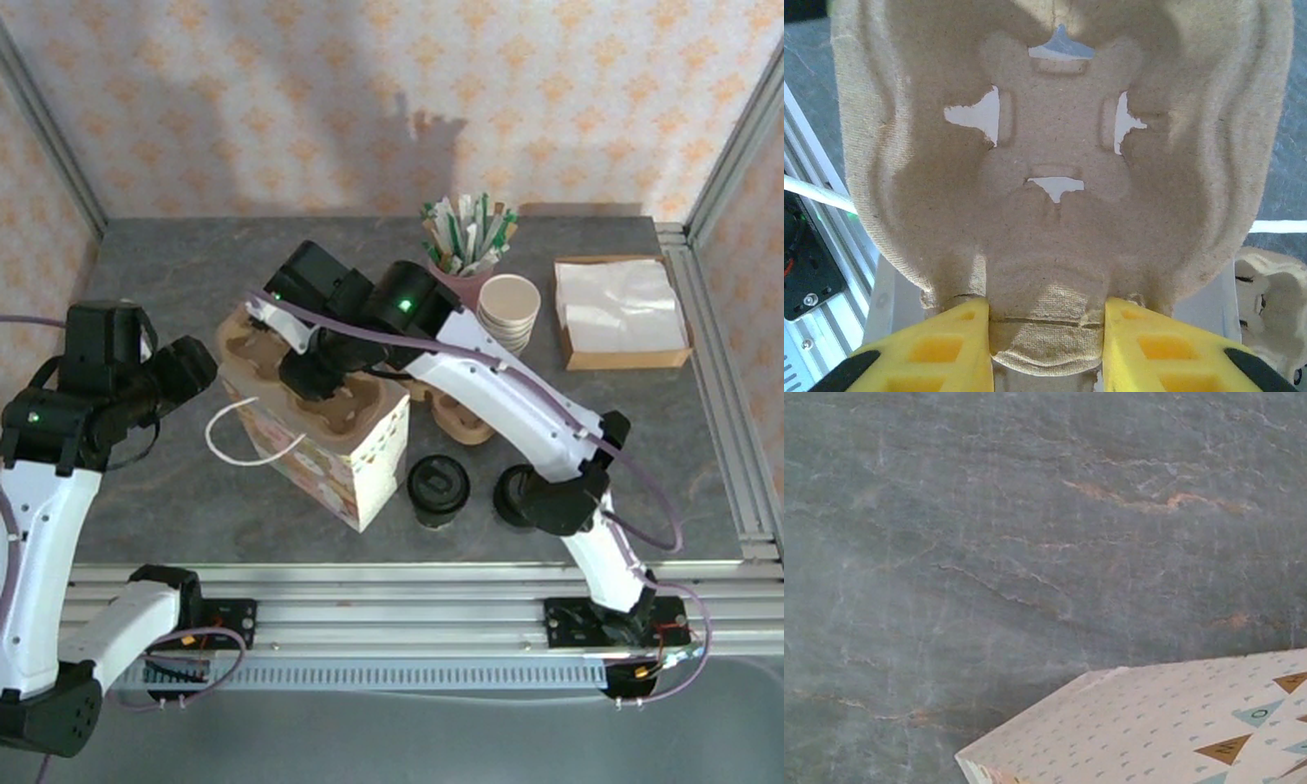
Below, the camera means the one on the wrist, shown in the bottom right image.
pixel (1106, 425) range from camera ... 0.444 meters.
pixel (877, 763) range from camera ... 0.330 meters.
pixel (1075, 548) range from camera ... 0.411 meters.
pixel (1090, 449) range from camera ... 0.433 meters.
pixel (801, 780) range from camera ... 0.313 meters.
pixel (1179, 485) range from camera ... 0.460 meters.
